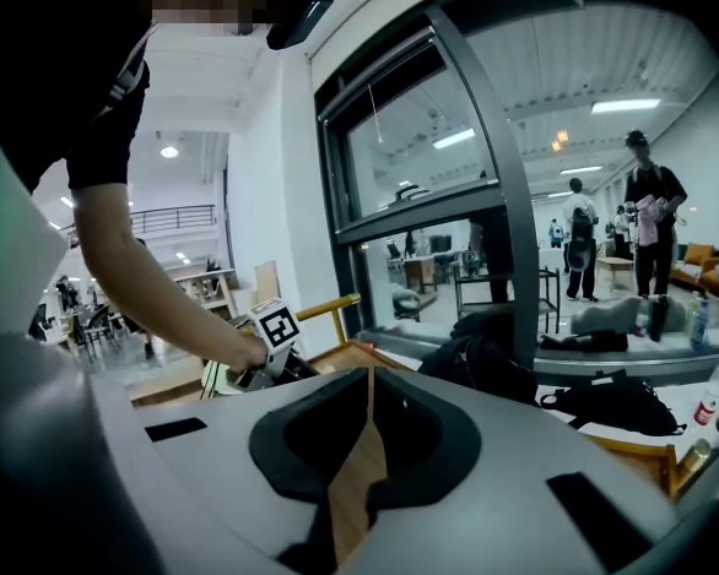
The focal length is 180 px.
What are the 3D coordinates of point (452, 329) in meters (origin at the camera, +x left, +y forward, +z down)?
(-0.546, 1.014, 0.252)

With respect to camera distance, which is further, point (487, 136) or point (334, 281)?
point (334, 281)

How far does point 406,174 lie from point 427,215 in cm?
32.0

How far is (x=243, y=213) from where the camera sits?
1.691 m

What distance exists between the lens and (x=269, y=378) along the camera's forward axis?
11.17 inches

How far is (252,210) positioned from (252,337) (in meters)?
1.542

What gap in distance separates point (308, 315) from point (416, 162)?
82.3 centimetres

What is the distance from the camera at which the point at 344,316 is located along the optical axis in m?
1.124

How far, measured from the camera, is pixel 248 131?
1337mm

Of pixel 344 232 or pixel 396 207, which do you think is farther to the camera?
pixel 344 232

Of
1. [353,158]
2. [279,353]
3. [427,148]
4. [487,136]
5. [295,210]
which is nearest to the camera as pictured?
[279,353]

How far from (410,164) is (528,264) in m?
0.689

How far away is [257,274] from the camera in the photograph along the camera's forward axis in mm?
1552

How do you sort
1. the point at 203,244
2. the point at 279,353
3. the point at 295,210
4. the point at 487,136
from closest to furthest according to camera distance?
the point at 279,353 → the point at 487,136 → the point at 295,210 → the point at 203,244

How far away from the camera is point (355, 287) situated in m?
1.177

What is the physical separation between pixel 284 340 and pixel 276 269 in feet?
3.166

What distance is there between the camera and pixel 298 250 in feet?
3.071

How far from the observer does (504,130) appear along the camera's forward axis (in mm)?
350

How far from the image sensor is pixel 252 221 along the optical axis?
1.444m

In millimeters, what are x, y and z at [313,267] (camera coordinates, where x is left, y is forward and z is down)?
(250, 992, -106)

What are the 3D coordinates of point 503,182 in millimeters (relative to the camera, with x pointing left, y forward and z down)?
(-420, 406, -308)

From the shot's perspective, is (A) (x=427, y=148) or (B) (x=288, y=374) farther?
(A) (x=427, y=148)

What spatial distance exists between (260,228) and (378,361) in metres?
1.307
